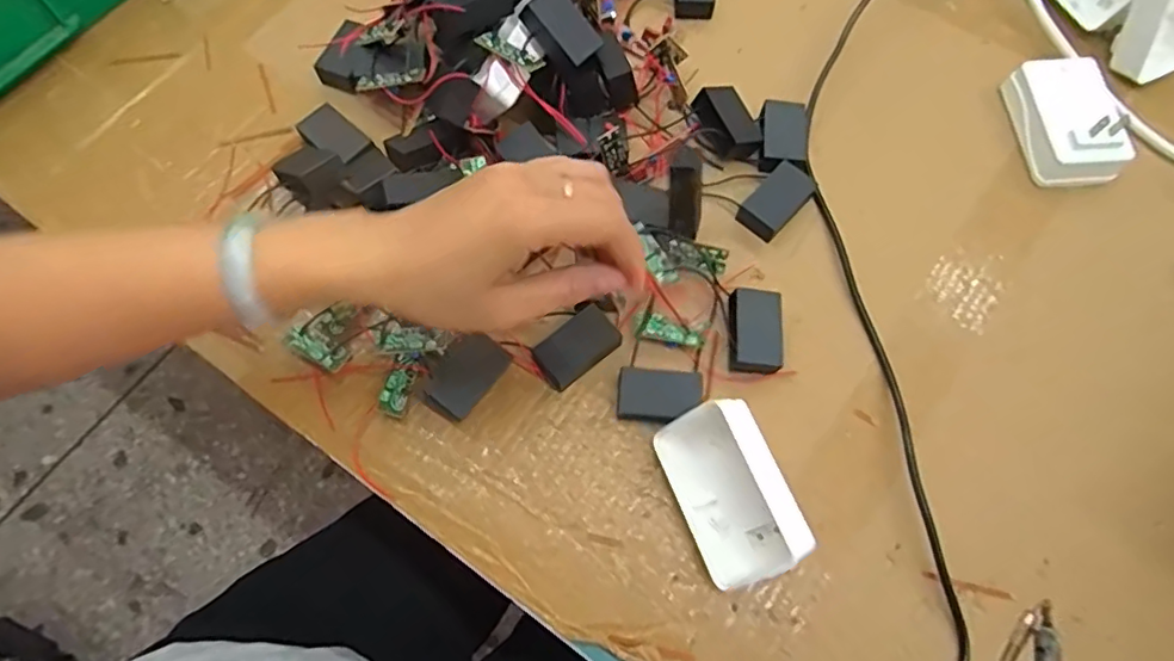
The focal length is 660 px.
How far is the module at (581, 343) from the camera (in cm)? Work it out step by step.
Endpoints: (542, 373), (610, 320)
Real size ≈ 5.3 cm
Size in the image = sqrt((610 - 542)^2 + (373 - 320)^2) = 86 px
Depth = focal length * real size / size in the image = 660 * 5.3 / 86 = 40.7 cm
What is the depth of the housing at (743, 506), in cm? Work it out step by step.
Endpoints: (689, 410), (772, 578)
Real size ≈ 10.2 cm
Size in the image = sqrt((772 - 689)^2 + (578 - 410)^2) = 187 px
Depth = focal length * real size / size in the image = 660 * 10.2 / 187 = 36.0 cm
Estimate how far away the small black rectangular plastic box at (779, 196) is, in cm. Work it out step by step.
Endpoints: (804, 171), (748, 229)
Real size ≈ 5.3 cm
Size in the image = sqrt((804 - 748)^2 + (229 - 171)^2) = 81 px
Depth = focal length * real size / size in the image = 660 * 5.3 / 81 = 43.2 cm
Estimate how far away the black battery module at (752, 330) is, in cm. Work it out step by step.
Endpoints: (754, 288), (757, 373)
Real size ≈ 5.2 cm
Size in the image = sqrt((757 - 754)^2 + (373 - 288)^2) = 85 px
Depth = focal length * real size / size in the image = 660 * 5.2 / 85 = 40.4 cm
